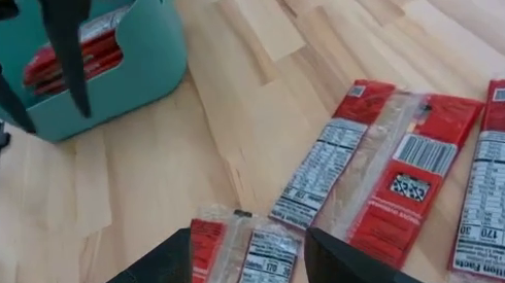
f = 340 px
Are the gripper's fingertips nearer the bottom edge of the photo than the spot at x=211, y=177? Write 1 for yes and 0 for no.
1
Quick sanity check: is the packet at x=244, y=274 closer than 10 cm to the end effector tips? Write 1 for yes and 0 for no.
0
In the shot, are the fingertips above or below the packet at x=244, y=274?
above
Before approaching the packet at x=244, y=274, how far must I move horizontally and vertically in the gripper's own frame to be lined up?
right by 0.8 cm and down by 10.8 cm
